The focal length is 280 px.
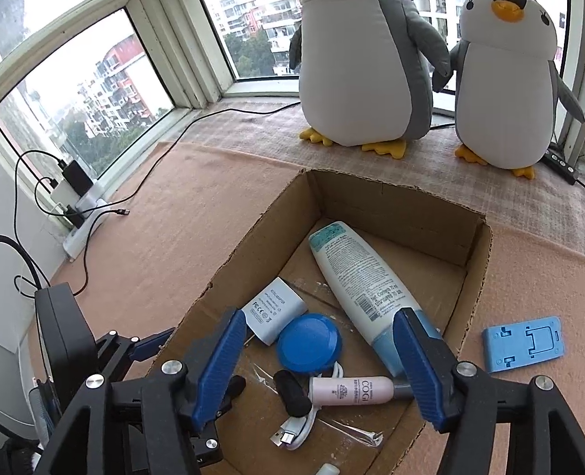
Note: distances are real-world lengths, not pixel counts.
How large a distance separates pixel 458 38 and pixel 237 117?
1.339ft

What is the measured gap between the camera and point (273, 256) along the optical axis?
24.8 cm

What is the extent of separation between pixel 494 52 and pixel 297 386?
1.092ft

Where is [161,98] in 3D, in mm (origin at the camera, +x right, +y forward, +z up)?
(-317, 558, 325)

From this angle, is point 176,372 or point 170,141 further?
point 170,141

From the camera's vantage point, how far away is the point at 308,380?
7.38 inches

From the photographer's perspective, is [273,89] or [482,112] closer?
[482,112]

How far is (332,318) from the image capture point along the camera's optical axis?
8.66 inches

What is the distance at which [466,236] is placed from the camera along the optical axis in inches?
7.25

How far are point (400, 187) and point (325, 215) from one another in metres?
0.095

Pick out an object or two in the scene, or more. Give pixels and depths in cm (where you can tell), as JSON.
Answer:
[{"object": "blue round lid", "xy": [310, 343], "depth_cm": 19.4}, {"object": "power strip", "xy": [75, 245], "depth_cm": 41.0}, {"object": "blue phone stand", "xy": [522, 341], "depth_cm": 15.1}, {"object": "white power adapter", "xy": [273, 308], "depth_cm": 21.7}, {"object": "white USB cable", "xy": [294, 429]}, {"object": "open cardboard box", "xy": [477, 259]}]

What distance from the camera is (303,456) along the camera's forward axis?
6.24 inches

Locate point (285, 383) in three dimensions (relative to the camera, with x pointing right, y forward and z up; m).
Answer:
(-0.007, 0.176, -0.100)

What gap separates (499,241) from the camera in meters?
0.211

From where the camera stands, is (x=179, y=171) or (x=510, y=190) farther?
(x=179, y=171)

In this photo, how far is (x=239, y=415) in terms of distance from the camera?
0.191m

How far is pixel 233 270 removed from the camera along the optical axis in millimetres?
218

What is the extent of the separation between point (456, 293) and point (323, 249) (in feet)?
0.380
